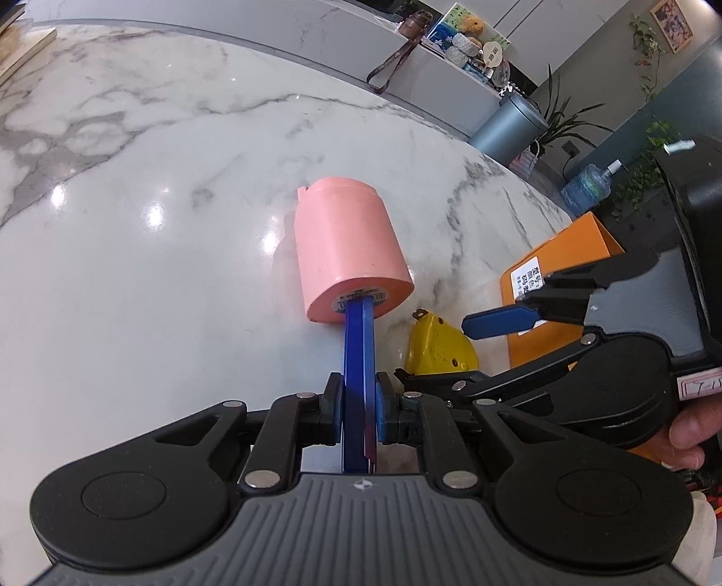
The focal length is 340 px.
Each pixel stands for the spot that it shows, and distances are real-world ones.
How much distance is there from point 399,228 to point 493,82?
5.835ft

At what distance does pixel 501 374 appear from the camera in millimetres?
132

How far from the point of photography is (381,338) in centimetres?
21.3

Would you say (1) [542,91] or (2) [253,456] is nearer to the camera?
(2) [253,456]

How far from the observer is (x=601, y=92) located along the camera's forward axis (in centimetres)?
147.7

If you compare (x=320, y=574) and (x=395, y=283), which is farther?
(x=395, y=283)

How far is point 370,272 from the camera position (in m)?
0.160

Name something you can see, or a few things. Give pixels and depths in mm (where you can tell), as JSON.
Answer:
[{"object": "marble table", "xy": [158, 180], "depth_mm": 182}, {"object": "flat blue box", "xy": [358, 355], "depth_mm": 143}, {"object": "orange box", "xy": [555, 261]}, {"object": "grey bin", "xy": [510, 128], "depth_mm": 1391}, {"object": "pink cup", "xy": [347, 252], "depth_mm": 163}]

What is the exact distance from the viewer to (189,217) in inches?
7.20

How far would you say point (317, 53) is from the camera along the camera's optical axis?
122.8cm

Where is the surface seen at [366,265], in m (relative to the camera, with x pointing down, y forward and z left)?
(-0.017, 0.162, -0.002)

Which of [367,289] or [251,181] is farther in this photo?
[251,181]

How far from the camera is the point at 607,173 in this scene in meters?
1.894

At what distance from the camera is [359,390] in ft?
0.438

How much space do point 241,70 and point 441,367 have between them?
350 millimetres

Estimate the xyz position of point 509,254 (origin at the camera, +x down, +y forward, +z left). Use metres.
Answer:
(-0.052, 0.354, -0.167)

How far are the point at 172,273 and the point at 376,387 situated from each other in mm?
124

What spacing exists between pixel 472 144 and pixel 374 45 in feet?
2.385
